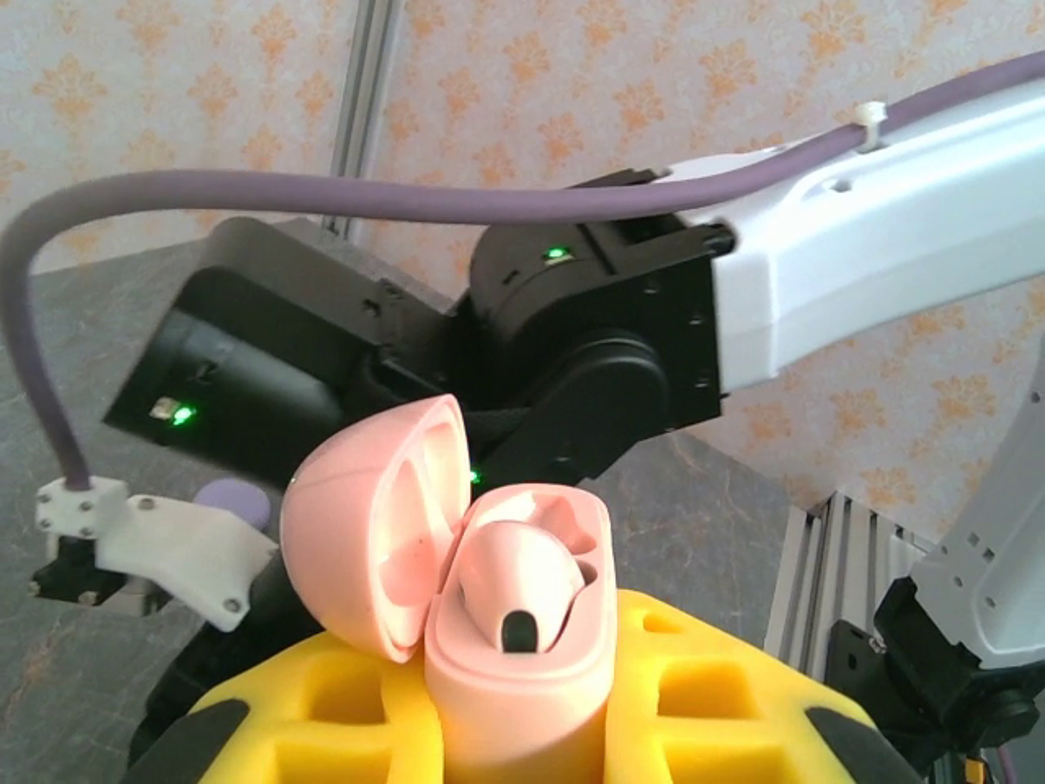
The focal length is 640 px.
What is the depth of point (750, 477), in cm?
69.2
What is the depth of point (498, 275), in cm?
19.0
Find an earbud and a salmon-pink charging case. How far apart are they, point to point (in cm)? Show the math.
Earbud: at (520, 575), depth ≈ 6.6 cm
Salmon-pink charging case: at (379, 507), depth ≈ 6.4 cm
Difference in the image plane ≈ 1.6 cm
Depth difference = 6.6 − 6.4 = 0.2 cm
Distance = √(difference in the image plane² + depth difference²) = √(1.6² + 0.2²) = 1.6 cm
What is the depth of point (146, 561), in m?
0.216
